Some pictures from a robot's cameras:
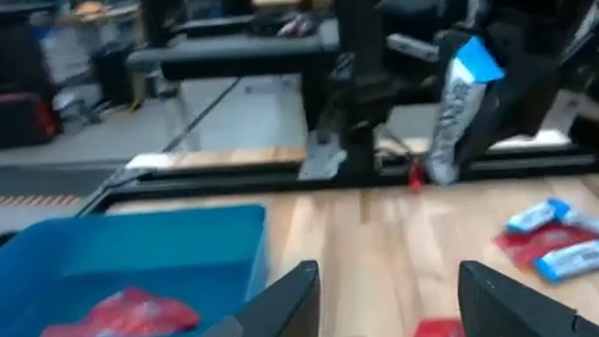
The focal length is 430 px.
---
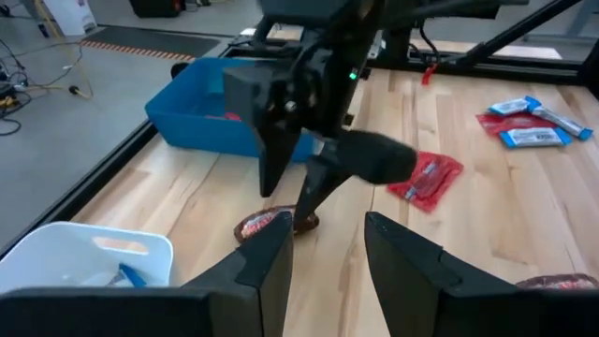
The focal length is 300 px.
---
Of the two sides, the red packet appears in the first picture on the right.
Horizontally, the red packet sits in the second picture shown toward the right.
